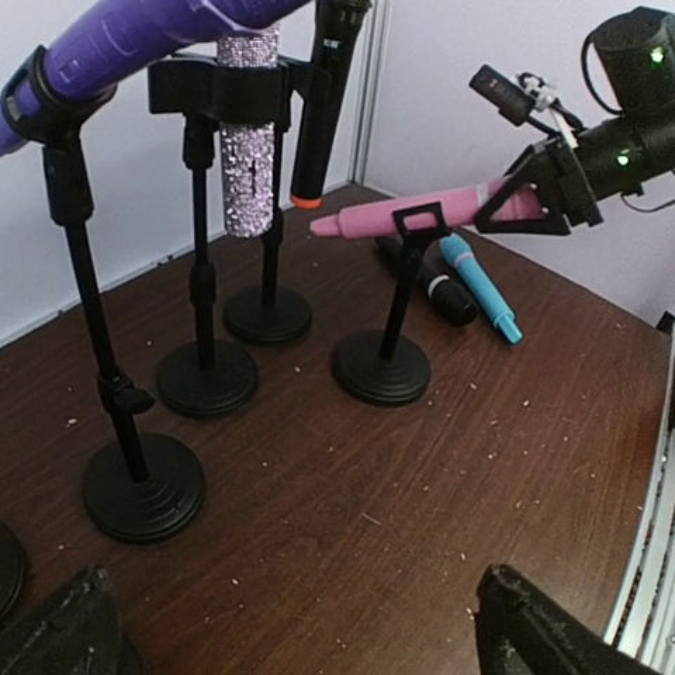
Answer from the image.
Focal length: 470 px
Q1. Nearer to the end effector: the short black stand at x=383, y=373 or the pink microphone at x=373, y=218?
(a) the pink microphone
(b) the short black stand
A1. (a) the pink microphone

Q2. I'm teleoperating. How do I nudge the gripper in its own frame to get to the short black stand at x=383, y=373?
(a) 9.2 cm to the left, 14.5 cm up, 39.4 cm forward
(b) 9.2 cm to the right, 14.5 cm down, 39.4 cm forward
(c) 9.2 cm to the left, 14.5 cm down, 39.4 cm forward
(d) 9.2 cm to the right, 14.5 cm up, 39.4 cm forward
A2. (b) 9.2 cm to the right, 14.5 cm down, 39.4 cm forward

